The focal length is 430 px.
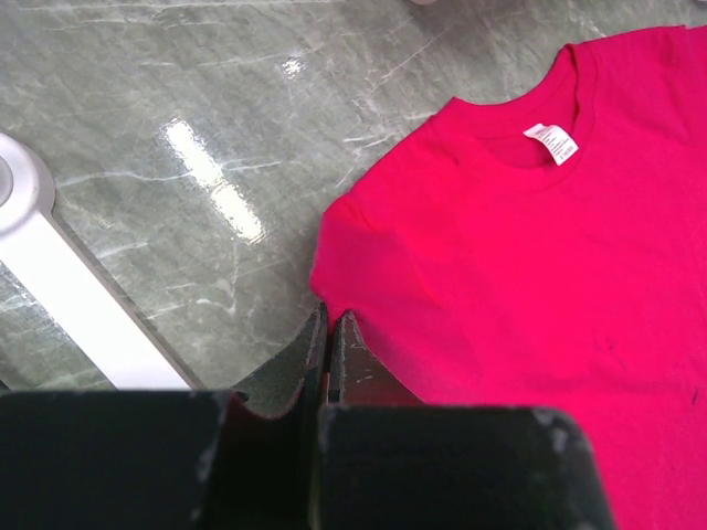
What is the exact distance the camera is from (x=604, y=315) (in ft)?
1.286

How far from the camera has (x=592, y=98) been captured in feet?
1.258

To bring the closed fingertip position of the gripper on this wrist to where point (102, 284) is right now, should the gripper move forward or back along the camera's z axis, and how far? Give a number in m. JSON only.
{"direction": "forward", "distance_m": 0.087}

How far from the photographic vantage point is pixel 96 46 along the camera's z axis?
251mm

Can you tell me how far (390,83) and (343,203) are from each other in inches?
4.04

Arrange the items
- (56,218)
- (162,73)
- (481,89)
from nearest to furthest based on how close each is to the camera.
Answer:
1. (56,218)
2. (162,73)
3. (481,89)

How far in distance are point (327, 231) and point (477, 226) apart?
131 mm

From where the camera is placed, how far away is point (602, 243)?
392 mm

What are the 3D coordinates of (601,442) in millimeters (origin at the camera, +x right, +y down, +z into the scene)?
(229, 160, 392)

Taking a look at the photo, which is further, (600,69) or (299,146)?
(600,69)

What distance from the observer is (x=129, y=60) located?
0.843ft

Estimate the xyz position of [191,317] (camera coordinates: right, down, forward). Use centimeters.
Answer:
(-10.0, 3.1, 26.8)

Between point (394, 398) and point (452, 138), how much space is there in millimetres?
289

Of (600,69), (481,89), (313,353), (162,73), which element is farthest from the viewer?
(600,69)

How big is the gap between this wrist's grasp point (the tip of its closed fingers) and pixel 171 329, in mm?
156

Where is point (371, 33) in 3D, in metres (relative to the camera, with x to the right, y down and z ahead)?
(0.015, -0.172, 0.316)

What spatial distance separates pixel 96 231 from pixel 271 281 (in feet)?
0.349

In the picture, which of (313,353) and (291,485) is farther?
(313,353)

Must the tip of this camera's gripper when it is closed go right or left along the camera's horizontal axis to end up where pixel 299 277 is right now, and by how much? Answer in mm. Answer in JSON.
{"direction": "left", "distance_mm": 29}

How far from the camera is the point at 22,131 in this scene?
23.7cm

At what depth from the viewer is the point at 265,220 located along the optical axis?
286mm

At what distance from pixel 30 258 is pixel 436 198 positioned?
260 millimetres

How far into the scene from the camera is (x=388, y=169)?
0.314 metres

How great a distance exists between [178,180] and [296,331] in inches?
4.82

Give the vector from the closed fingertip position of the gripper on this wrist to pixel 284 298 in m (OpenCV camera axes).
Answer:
(-0.039, 0.003, 0.140)

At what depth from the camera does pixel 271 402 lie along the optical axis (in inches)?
2.85

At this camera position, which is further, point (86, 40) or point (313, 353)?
point (86, 40)
